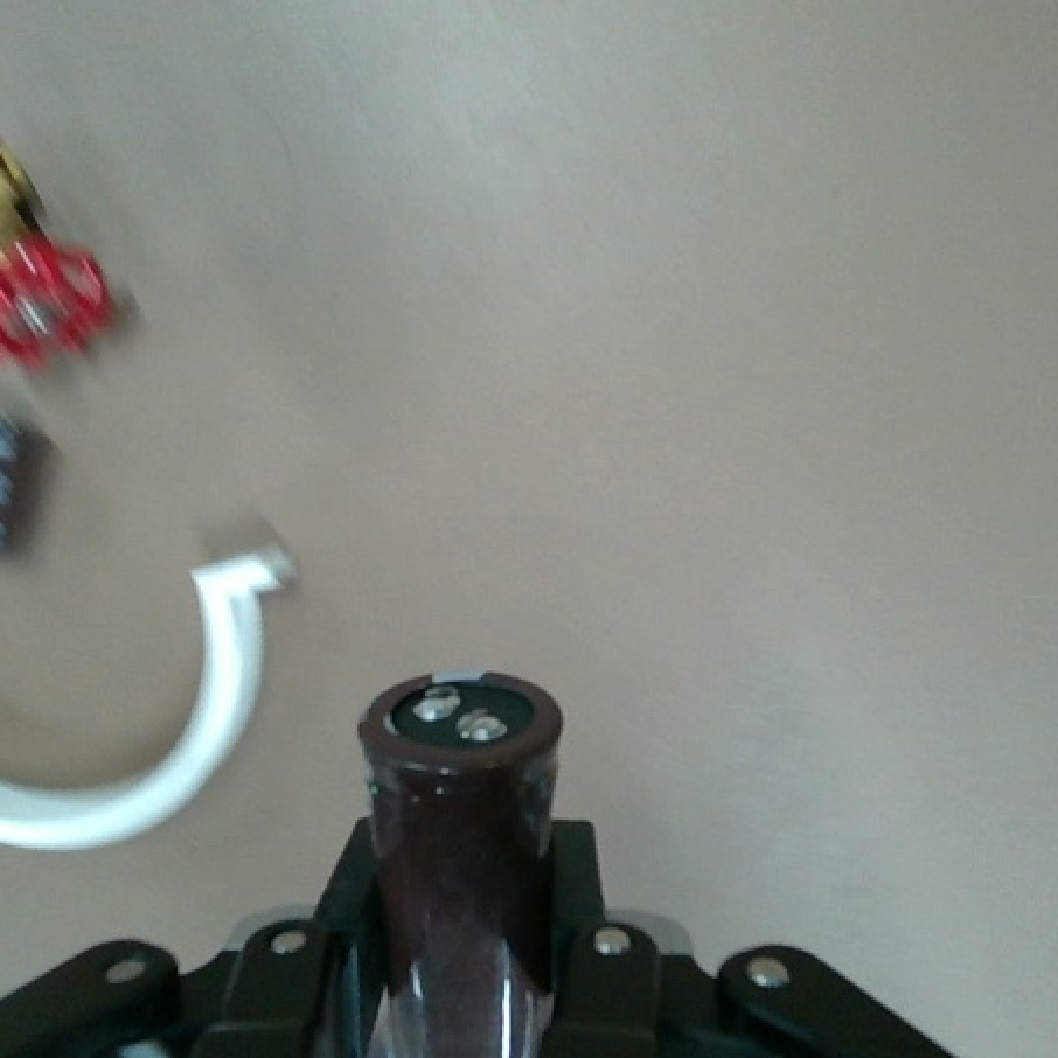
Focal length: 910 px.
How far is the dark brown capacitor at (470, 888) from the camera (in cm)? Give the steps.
Actual size ≈ 2.6 cm
Endpoints: (379, 888), (550, 888)
Apparent size = 550 - 379 = 171 px
Distance from the camera = focal length · actual size / apparent size = 910 · 2.6 / 171 = 13.8 cm
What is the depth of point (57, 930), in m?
0.379
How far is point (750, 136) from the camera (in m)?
0.307
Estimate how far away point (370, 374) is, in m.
0.328
